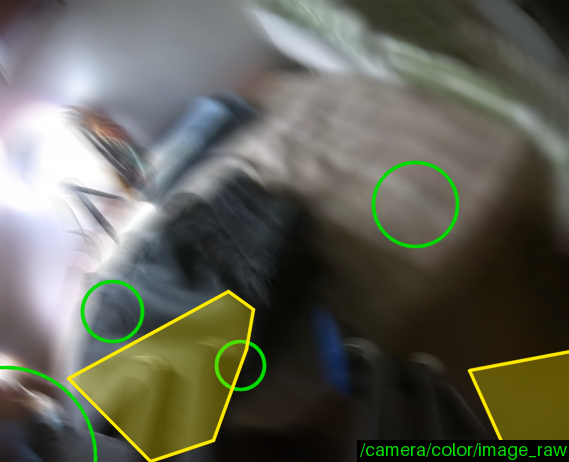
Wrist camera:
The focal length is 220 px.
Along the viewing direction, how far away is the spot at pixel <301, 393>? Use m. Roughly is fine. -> 0.11
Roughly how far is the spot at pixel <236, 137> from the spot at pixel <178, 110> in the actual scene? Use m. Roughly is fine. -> 0.31
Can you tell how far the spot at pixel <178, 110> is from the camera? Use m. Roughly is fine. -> 0.50
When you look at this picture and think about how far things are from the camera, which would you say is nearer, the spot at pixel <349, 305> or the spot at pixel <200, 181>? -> spot at pixel <349, 305>
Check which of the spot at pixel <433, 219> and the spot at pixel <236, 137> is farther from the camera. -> spot at pixel <236, 137>
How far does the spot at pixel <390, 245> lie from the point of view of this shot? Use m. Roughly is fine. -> 0.13
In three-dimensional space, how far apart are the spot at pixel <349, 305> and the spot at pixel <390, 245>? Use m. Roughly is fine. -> 0.05
